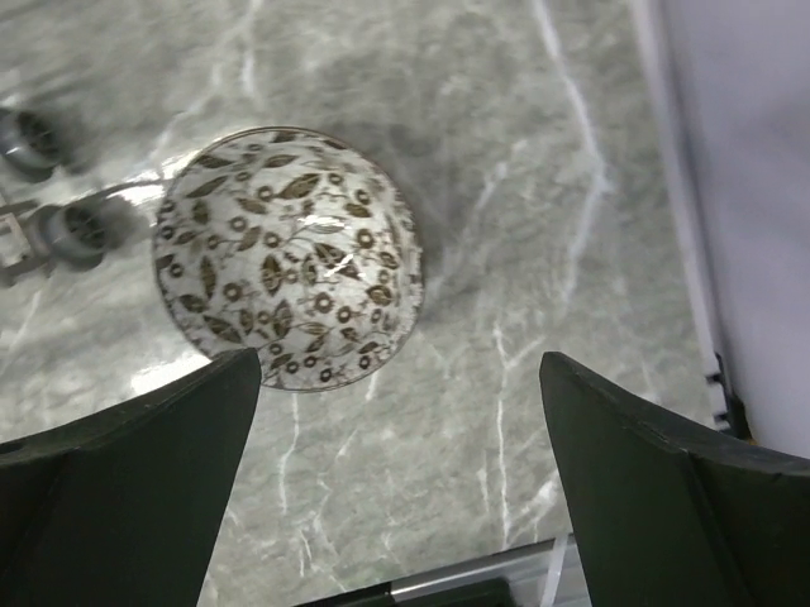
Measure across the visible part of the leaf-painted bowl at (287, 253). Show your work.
Actual size ≈ 11.6 cm
Opposite edges: (167, 194), (415, 320)
Apparent size = √((415 − 167)² + (320 − 194)²) = 278 px
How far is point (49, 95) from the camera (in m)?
0.246
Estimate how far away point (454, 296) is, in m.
0.276
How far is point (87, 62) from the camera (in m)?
0.240
